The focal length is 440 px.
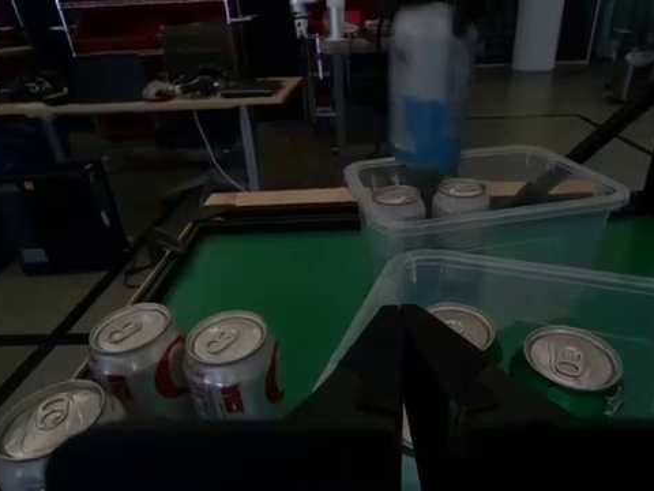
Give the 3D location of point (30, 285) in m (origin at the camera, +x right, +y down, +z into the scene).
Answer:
(-1.480, 0.202, 2.286)

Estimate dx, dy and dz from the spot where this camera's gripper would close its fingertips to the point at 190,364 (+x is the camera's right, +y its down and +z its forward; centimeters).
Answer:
(-10.6, 5.8, 18.5)

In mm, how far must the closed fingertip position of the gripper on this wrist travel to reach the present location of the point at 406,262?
220

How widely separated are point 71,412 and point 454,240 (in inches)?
11.98

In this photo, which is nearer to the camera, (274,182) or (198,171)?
(274,182)

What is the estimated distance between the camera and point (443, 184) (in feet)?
1.51

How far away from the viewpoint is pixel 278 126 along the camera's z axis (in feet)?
11.60

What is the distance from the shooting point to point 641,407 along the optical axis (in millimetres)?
293

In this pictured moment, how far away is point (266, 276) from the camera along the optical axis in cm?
60.1

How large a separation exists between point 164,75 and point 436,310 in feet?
9.60

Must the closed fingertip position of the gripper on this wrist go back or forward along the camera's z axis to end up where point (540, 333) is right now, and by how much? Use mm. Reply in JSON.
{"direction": "forward", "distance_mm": 166}

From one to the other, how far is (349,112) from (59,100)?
1.79 meters

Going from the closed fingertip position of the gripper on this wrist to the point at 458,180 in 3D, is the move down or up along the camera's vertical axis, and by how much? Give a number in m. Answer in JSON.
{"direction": "up", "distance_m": 0.090}

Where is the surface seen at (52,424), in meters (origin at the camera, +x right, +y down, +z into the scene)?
(-0.152, 0.100, 0.252)

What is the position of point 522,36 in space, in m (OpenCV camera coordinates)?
(2.105, -2.250, 4.609)

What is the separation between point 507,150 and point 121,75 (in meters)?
2.55

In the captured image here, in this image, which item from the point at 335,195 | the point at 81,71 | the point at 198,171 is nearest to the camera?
the point at 335,195

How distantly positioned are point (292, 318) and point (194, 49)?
2.98 meters

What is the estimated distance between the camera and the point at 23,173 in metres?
2.19

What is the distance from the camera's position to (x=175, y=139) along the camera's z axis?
3057mm

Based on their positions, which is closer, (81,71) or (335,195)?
(335,195)

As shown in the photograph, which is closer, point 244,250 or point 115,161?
point 244,250

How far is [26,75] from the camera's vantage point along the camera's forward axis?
290.8 cm

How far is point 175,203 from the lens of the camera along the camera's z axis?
2851 mm

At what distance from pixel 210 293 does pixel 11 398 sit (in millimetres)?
1477

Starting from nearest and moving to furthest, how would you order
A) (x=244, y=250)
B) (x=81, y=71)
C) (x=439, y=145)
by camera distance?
1. (x=439, y=145)
2. (x=244, y=250)
3. (x=81, y=71)

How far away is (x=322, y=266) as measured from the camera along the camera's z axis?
61.1 centimetres
